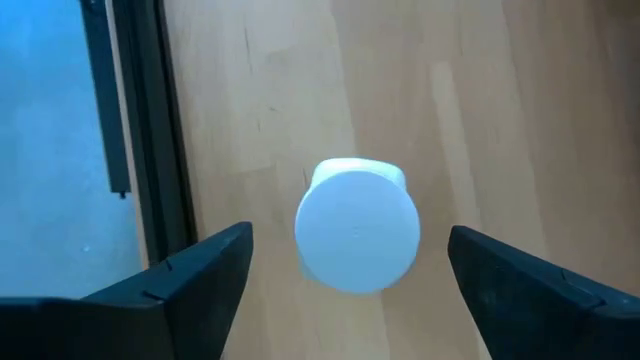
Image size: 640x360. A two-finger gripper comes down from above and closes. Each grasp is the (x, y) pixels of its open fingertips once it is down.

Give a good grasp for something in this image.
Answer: [[280, 224], [435, 224]]

